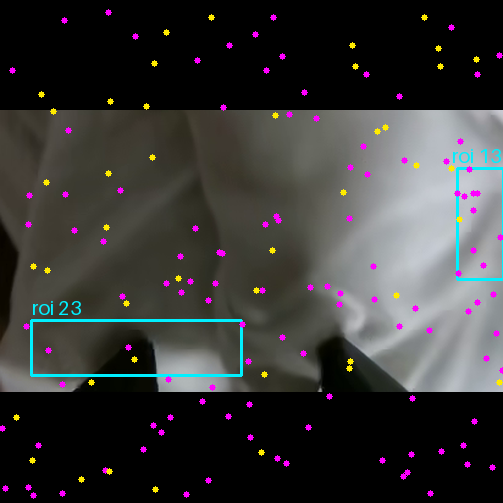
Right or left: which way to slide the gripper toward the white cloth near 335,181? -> right
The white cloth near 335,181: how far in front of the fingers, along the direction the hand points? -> roughly 4.1 cm
